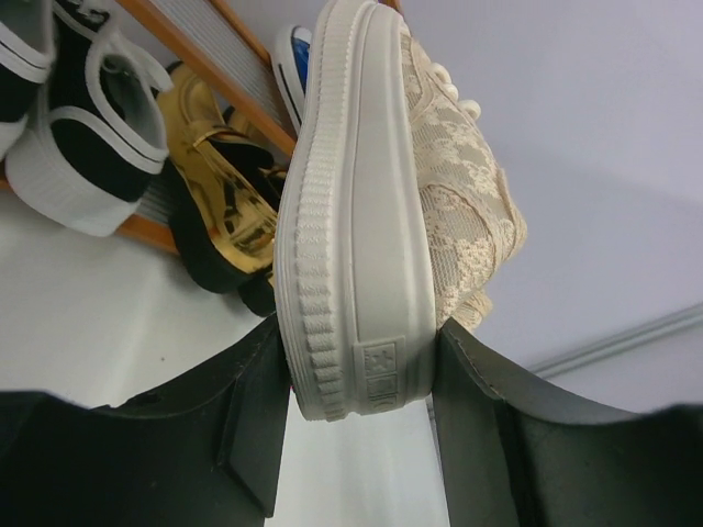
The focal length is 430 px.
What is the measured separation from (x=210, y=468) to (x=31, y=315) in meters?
0.278

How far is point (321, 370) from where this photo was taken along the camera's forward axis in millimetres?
111

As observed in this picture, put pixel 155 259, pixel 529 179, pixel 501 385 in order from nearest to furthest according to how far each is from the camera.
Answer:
pixel 501 385 < pixel 155 259 < pixel 529 179

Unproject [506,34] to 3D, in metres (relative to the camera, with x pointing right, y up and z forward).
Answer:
(0.189, 0.289, 0.535)

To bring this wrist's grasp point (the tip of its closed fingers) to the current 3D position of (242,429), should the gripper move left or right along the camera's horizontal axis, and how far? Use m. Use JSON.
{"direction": "left", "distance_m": 0.023}

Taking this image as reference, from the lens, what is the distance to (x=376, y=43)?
135 mm

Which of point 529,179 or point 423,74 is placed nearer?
point 423,74

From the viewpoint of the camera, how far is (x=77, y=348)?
0.955ft

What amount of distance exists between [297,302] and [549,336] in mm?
935

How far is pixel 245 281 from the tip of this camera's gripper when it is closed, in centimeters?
29.5

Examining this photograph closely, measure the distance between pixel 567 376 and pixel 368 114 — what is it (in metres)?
0.984

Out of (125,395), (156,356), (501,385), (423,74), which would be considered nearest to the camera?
(501,385)

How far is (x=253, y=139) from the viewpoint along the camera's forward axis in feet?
1.454

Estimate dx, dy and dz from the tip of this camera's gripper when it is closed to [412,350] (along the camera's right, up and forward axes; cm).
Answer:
(1.4, -0.4, -3.6)

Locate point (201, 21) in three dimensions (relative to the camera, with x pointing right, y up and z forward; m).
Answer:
(-0.123, 0.192, 0.336)

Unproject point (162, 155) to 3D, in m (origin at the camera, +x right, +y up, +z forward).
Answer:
(-0.129, 0.072, 0.283)

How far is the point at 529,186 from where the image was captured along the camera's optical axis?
677mm

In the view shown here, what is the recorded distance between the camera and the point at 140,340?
1.124 ft

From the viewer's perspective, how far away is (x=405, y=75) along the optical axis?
0.158 m

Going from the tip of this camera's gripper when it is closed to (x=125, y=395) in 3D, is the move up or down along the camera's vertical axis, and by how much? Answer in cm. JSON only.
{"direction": "down", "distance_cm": 7.6}

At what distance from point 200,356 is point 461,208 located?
333 mm

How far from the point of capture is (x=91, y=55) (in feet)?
0.882

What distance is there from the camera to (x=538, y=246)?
0.757m

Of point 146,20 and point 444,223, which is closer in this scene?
point 444,223

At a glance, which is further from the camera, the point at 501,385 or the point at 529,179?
the point at 529,179

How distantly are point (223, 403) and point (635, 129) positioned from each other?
0.719 m

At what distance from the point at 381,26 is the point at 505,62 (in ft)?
1.620
